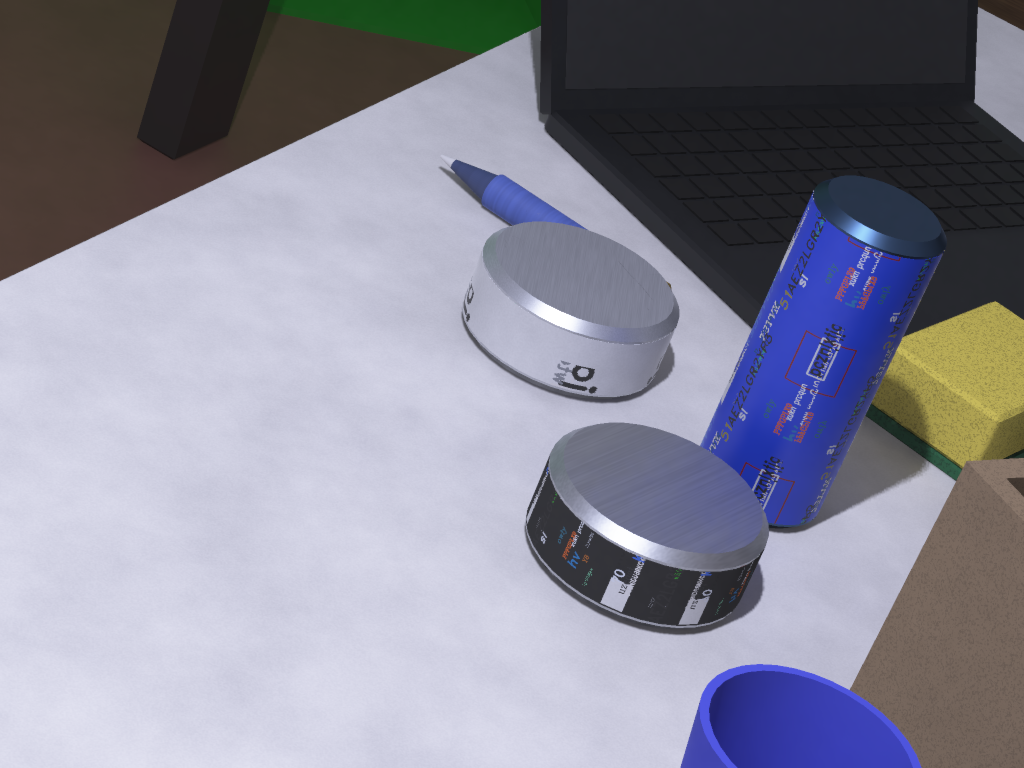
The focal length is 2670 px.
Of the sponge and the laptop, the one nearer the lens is the sponge.
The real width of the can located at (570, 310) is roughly 0.08 m.
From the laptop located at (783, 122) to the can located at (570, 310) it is 0.32 m.
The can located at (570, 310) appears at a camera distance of 1.05 m.
